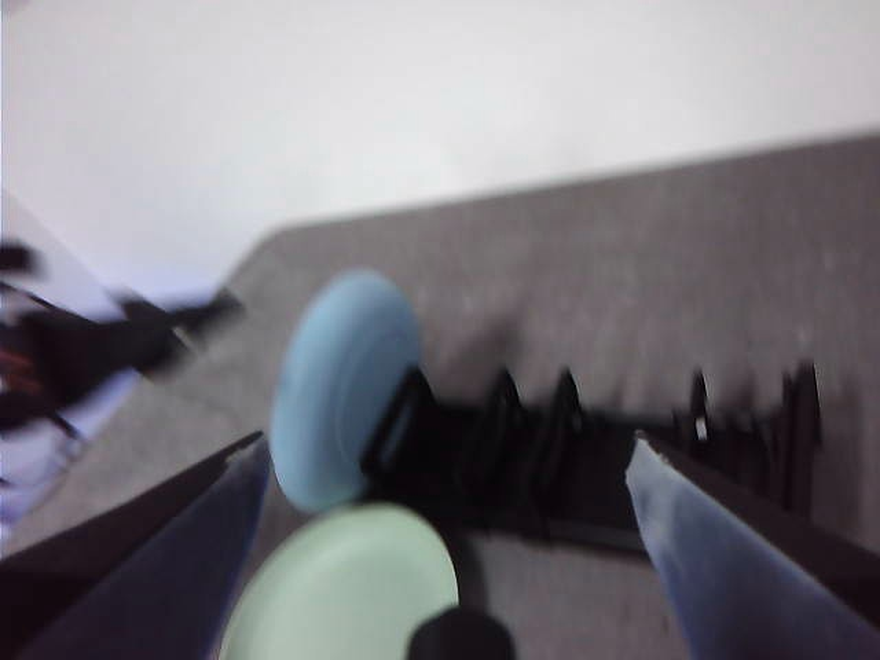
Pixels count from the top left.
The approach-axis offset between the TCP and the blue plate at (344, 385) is 28.9 cm.
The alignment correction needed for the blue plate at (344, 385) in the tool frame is 7.7 cm to the left and 12.9 cm down.
